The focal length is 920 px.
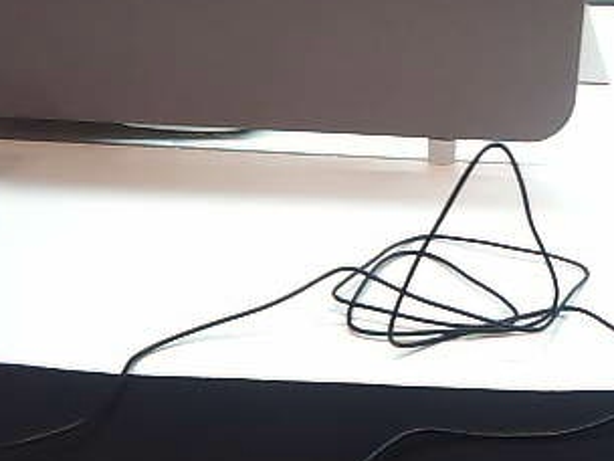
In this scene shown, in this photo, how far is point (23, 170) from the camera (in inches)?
29.00

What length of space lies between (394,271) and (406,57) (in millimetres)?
218

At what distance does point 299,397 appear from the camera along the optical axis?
42.1 centimetres

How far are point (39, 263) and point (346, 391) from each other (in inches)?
9.42

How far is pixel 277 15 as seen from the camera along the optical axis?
2.334ft

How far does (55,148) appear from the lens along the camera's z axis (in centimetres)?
78.3

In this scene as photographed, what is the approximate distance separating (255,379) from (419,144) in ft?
1.281

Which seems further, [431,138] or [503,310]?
[431,138]

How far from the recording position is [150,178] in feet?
2.345

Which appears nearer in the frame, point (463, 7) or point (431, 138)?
point (463, 7)

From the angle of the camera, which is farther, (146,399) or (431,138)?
(431,138)

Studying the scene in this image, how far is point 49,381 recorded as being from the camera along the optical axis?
1.462 ft

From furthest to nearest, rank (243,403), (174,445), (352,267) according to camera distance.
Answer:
1. (352,267)
2. (243,403)
3. (174,445)

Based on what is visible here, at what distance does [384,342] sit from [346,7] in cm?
31.6

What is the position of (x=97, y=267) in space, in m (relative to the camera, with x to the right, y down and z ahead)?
(-0.122, 0.023, 0.571)

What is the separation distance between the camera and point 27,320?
0.511m

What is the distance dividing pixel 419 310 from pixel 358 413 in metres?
0.112

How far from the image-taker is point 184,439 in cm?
39.4

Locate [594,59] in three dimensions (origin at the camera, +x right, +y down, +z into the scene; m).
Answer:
(0.335, -0.201, 1.060)

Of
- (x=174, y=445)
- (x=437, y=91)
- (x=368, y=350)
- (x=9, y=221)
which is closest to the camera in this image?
(x=174, y=445)

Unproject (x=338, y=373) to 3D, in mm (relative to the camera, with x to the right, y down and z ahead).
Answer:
(15, 69, 446)

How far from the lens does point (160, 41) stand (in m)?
0.741

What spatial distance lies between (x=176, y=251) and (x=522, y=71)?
292mm
